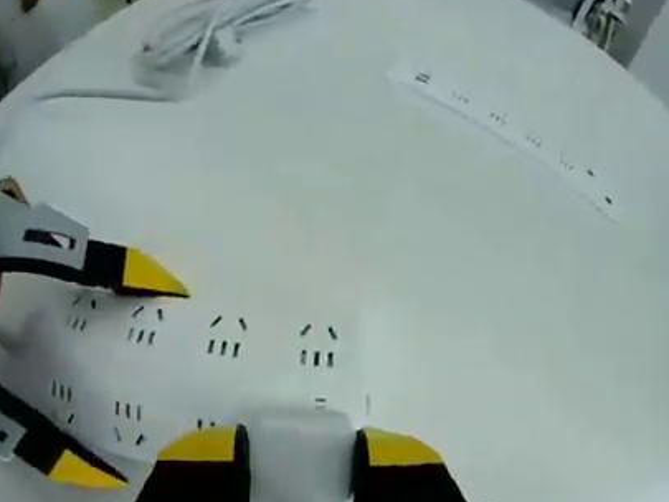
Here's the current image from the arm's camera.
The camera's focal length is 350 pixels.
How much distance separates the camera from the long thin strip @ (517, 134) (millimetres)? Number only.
298
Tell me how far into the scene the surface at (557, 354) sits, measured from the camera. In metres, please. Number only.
0.202
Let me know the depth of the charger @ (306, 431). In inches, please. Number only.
3.6
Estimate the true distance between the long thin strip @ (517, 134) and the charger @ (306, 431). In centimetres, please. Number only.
32.7
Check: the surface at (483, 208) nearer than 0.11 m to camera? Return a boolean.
False
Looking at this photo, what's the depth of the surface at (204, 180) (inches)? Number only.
9.3
